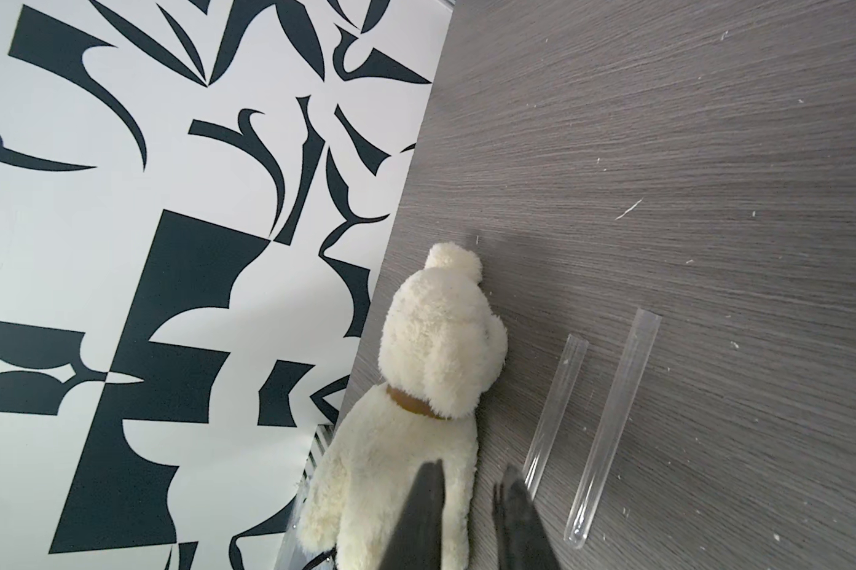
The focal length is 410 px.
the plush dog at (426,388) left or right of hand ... left
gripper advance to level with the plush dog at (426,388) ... 16.3 centimetres
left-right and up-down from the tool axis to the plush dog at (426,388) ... left 4.4 centimetres, then down 13.0 centimetres
